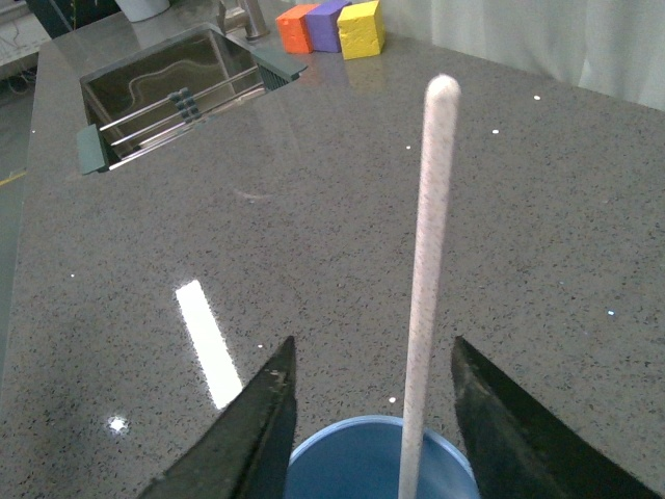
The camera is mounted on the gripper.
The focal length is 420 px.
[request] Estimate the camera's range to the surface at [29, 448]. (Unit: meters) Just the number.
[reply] 0.302
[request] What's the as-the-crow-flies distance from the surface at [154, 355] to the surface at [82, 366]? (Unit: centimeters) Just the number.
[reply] 6.8
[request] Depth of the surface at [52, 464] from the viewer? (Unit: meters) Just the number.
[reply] 0.288
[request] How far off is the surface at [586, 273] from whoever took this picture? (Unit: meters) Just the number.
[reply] 0.288
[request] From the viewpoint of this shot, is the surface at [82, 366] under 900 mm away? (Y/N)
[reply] Y
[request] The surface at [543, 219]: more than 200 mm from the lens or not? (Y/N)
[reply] Y
